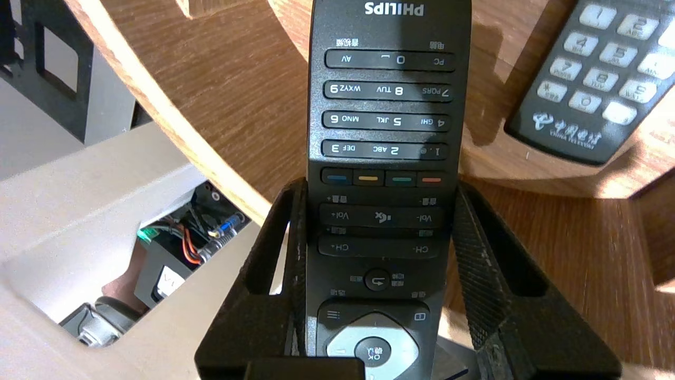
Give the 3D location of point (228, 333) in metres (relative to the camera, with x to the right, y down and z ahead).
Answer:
(-0.021, 0.027, 0.064)

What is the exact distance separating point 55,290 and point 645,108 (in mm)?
336

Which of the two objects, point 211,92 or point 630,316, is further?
point 211,92

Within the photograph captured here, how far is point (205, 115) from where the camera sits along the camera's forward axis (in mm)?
175

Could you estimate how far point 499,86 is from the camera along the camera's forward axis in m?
0.181

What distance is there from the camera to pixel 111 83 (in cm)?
32.8

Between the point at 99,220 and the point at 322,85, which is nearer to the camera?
the point at 322,85

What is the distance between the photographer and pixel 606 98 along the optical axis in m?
0.145

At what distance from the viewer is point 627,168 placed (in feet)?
0.577

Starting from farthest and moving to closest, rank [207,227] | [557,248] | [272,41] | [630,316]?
[207,227] → [272,41] → [557,248] → [630,316]

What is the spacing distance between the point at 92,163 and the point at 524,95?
0.249 meters

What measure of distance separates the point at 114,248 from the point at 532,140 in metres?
0.283

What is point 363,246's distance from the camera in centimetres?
10.1

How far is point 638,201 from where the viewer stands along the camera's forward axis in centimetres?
18.0

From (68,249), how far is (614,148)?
0.954 ft

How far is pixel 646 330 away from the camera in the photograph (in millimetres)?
137

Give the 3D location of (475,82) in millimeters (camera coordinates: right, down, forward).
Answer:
(74, -59, 185)

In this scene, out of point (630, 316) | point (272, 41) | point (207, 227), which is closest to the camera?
point (630, 316)

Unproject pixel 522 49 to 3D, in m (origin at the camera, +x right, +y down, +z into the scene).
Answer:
(0.089, -0.069, 0.165)

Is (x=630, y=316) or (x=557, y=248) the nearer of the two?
(x=630, y=316)

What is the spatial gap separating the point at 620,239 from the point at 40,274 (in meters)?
0.312

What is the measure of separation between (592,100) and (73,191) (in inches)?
10.66

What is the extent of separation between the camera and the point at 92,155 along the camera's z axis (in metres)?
0.214
